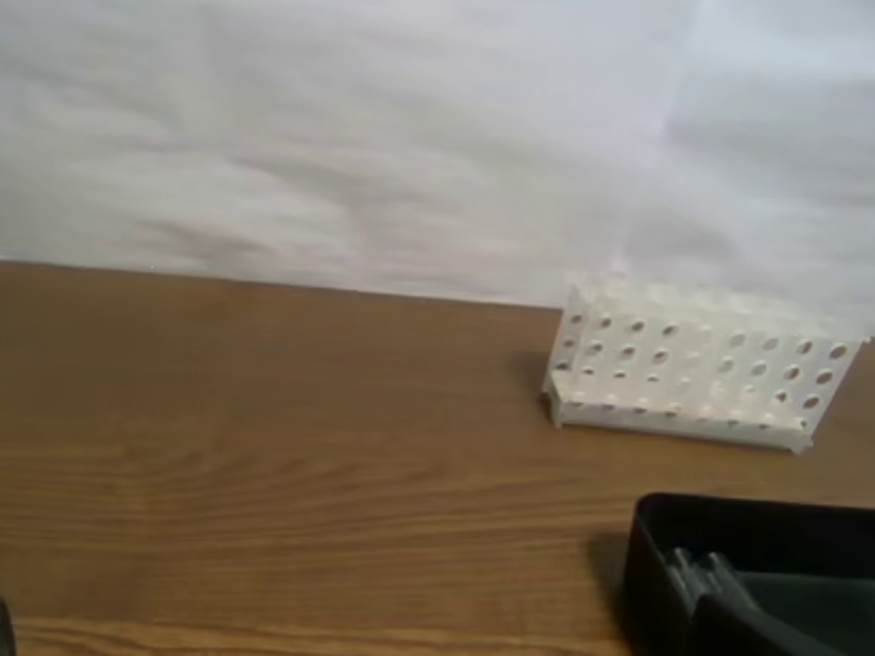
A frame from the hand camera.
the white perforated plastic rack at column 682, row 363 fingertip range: 443 mm
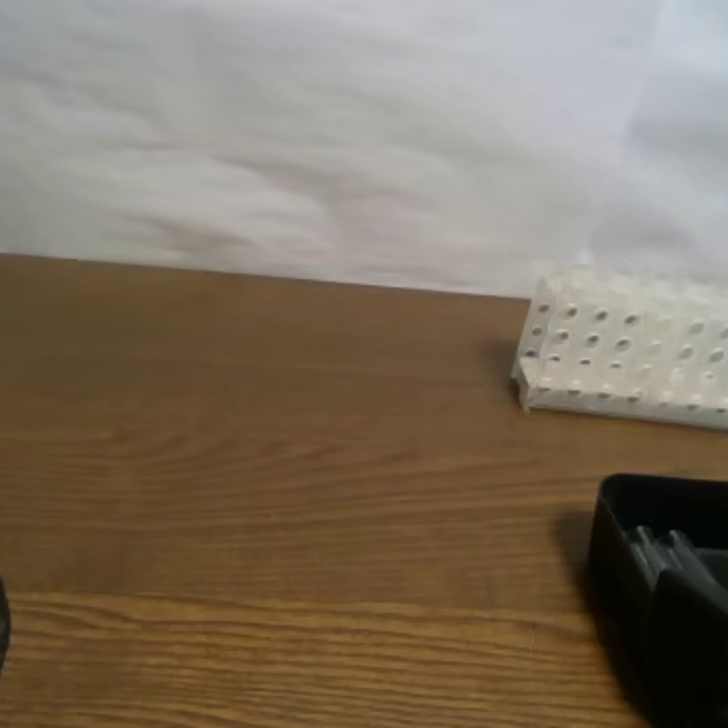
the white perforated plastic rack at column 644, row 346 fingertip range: 441 mm
